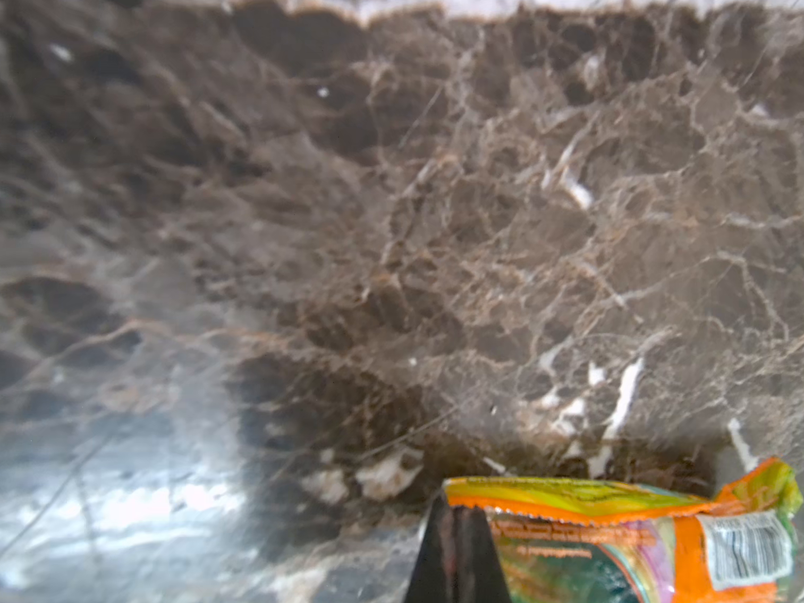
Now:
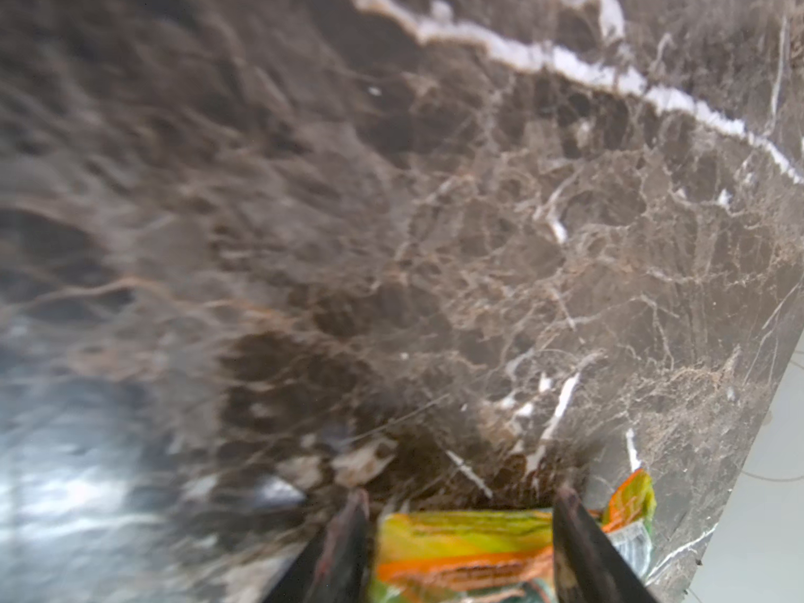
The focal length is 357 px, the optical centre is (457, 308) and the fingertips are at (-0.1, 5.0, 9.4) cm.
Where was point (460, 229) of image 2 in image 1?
[451, 216]
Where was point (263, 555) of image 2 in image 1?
[305, 567]
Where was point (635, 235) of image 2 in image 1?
[694, 179]
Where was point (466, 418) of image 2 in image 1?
[500, 422]
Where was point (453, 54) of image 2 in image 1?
[403, 28]
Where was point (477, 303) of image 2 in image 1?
[489, 294]
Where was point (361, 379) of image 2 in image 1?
[369, 390]
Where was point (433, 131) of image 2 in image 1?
[397, 117]
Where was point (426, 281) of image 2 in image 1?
[422, 279]
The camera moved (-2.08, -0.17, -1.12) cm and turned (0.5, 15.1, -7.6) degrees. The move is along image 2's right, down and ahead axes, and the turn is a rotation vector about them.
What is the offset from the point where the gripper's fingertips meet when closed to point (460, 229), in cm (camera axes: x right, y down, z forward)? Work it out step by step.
Same point in image 1: (451, 216)
Lens distortion: small
Corrected for the turn = (451, 216) rotated by (-0.5, -15.1, 7.6) degrees = (367, 210)
Shift in x = 367 - 460 = -93 px
Pixels from centre = 367 - 457 = -90 px
Depth = (focal length * move right - pixels from centre * move ahead) / shift = (357 * (-2.08) - (-90) * (-1.12)) / (-93) = (-742.56 - 100.8) / (-93) = -843.36 / (-93) = 9.1 cm
Right of the camera = (x - centre x) * depth / focal length = (460 - 457) * 9.1 / 357 = 0.1 cm
Down from the camera = (y - centre y) * depth / focal length = (229 - 308) * 9.1 / 357 = -2.0 cm
Offset = (right, down, depth) - fingertips = (0.1, -2.0, 9.1) - (-0.1, 5.0, 9.4) = (0.2, -7.0, -0.3) cm
Between the fingers? no
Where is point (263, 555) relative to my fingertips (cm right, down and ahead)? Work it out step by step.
Same point in image 1: (305, 567)
Lens distortion: small
Corrected for the turn = (305, 567) rotated by (-0.5, -15.1, 7.6) degrees = (132, 587)
Shift in x = 132 - 263 = -131 px
Pixels from centre = 132 - 457 = -325 px
Depth = (focal length * move right - pixels from centre * move ahead) / shift = (357 * (-2.08) - (-325) * (-1.12)) / (-131) = (-742.56 - 364) / (-131) = -1106.56 / (-131) = 8.4 cm
Right of the camera: about -4.6 cm
Down from the camera: about 5.5 cm
Offset = (right, down, depth) - fingertips = (-4.6, 5.5, 8.4) - (-0.1, 5.0, 9.4) = (-4.5, 0.5, -1.0) cm
Between the fingers? maybe
